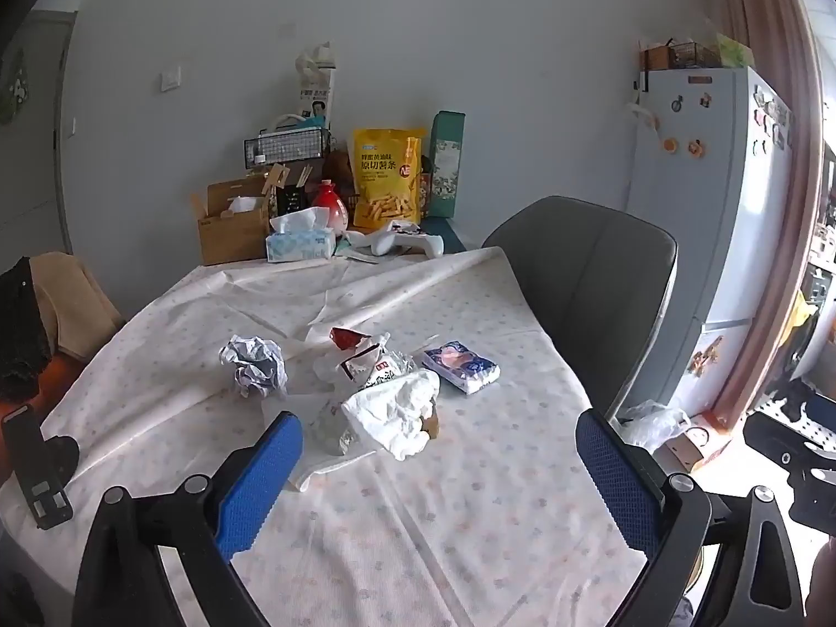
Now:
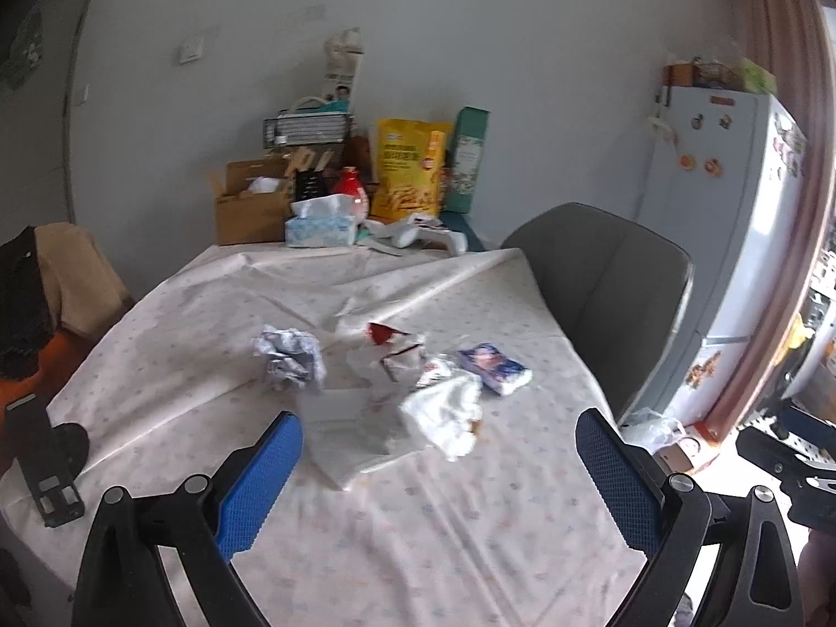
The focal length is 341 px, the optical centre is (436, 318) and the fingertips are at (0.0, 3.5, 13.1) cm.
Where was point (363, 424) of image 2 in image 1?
[321, 426]
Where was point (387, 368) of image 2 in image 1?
[348, 371]
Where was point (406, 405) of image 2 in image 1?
[350, 404]
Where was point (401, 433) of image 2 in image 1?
[353, 434]
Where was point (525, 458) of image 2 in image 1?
[491, 457]
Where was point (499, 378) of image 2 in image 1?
[465, 375]
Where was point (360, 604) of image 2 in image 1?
[309, 603]
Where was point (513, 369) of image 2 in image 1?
[480, 366]
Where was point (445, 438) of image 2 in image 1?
[391, 436]
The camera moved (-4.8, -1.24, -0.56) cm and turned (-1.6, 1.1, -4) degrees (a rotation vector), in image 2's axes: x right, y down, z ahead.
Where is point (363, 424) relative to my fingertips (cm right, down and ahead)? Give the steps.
Match in image 1: (321, 426)
Lens distortion: too large to triangulate
Depth by eye ≈ 28.4 cm
Right of the camera ≈ -6.4 cm
Down from the camera ≈ 9.3 cm
From the fingertips = (right, down, depth) - fingertips = (-6.4, 9.3, 28.4) - (0.0, 3.5, 13.1) = (-6.4, 5.8, 15.3) cm
Between the fingers? no
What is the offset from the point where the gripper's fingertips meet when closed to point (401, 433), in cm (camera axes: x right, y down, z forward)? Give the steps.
Match in image 1: (353, 434)
Lens distortion: small
Corrected for the turn = (353, 434) rotated by (1.6, -1.1, 4) degrees = (339, 418)
Disparity in x = 339 - 401 = -62 px
Pixels from centre = 339 - 436 = -97 px
Depth = (focal length × move right - pixels from centre × move ahead) / disparity = (341 × (-4.8) - (-97) × (-0.56)) / (-62) = (-1636.8 - 54.32) / (-62) = -1691.12 / (-62) = 27.3 cm
Right of the camera ≈ -2.9 cm
Down from the camera ≈ 9.7 cm
From the fingertips = (right, down, depth) - fingertips = (-2.9, 9.7, 27.3) - (0.0, 3.5, 13.1) = (-2.9, 6.2, 14.2) cm
Between the fingers? no
